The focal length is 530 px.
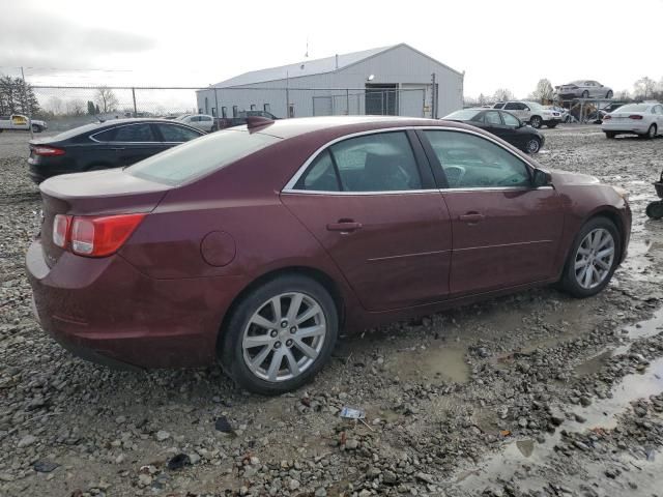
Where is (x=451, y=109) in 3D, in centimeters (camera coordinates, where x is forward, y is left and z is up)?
(3950, -883, 1029)

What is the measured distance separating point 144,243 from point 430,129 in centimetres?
213

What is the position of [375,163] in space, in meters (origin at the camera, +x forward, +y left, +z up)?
(3.50, -0.29, 0.56)

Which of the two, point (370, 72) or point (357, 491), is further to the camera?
point (370, 72)

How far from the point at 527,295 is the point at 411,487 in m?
2.76

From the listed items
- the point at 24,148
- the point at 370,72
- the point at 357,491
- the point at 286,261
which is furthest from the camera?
the point at 370,72

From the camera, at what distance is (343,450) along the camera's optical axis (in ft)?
8.95

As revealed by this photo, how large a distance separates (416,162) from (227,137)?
132 cm

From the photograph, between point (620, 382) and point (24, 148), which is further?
point (24, 148)

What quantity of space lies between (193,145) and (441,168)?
5.81 feet

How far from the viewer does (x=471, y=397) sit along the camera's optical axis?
3201 mm

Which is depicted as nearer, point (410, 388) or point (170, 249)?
point (170, 249)

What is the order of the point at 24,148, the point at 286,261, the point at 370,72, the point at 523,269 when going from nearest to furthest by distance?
the point at 286,261, the point at 523,269, the point at 24,148, the point at 370,72

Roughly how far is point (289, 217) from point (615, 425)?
2.12 metres

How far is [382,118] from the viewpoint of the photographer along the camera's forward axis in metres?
3.83

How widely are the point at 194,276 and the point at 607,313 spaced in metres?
3.42

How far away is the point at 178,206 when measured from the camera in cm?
279

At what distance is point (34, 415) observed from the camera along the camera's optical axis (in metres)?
2.99

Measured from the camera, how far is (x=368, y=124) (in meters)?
3.57

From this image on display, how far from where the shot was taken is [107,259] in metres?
2.64

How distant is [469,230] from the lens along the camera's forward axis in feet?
12.2

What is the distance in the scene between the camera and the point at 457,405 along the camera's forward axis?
3115 millimetres

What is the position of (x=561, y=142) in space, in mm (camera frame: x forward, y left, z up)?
(21594, -9304, 4286)
